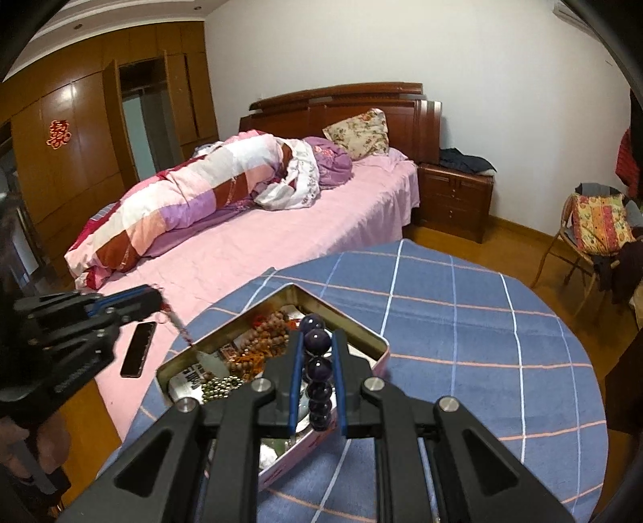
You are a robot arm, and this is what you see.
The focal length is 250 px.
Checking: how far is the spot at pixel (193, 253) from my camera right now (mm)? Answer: approx. 789 mm
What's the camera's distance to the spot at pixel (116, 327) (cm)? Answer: approx. 11.0 cm
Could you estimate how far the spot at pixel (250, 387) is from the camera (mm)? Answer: approx. 76 mm
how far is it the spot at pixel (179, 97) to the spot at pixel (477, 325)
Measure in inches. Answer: approx. 129.3 in
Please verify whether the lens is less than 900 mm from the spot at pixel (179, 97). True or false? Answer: false
